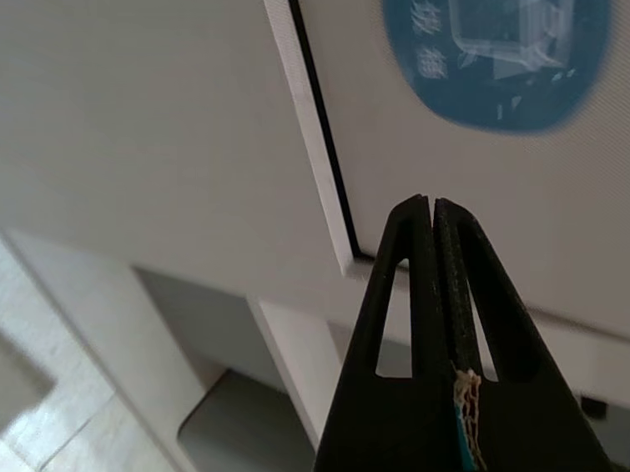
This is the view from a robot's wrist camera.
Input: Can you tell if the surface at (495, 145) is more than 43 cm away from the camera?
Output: no
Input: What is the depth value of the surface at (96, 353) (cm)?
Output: 84.7 cm
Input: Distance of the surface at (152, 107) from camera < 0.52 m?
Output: yes
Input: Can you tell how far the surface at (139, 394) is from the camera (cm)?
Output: 91.4 cm
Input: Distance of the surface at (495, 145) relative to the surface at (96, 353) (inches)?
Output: 29.6 in
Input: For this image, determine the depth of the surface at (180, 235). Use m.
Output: 0.447 m
